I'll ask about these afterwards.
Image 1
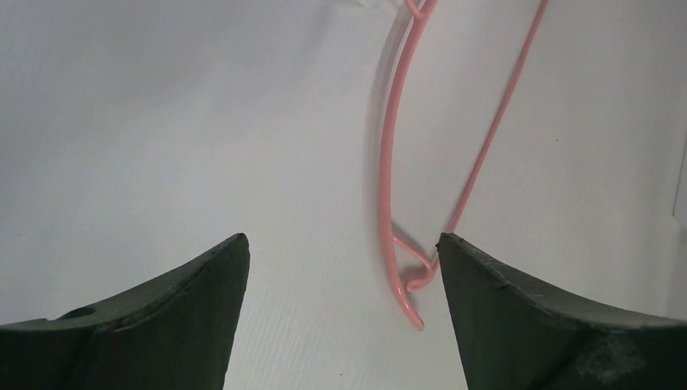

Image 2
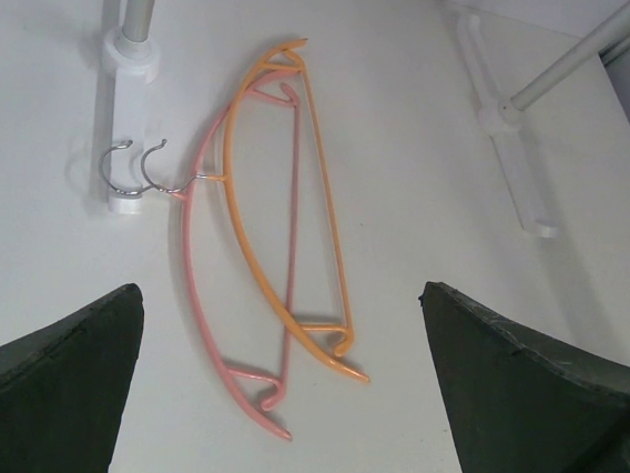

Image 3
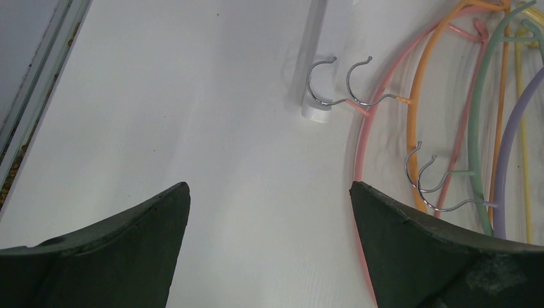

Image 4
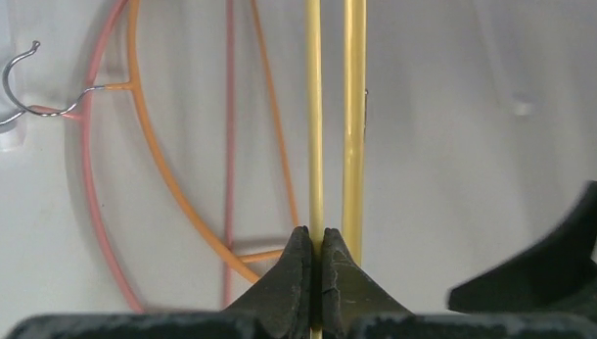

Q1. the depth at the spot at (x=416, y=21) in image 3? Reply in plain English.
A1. Its depth is about 34.5 cm.

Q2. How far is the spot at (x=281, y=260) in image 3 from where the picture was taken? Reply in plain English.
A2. 28.4 cm from the camera.

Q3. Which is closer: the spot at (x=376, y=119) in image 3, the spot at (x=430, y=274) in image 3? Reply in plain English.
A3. The spot at (x=430, y=274) in image 3, it seems.

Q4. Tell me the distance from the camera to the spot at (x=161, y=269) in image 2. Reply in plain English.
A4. About 42.2 cm.

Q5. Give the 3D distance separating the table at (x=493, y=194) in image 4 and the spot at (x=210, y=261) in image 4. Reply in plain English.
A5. About 31.7 cm apart.

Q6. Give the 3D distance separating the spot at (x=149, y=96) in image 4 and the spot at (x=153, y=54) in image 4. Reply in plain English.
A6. Approximately 3.8 cm.

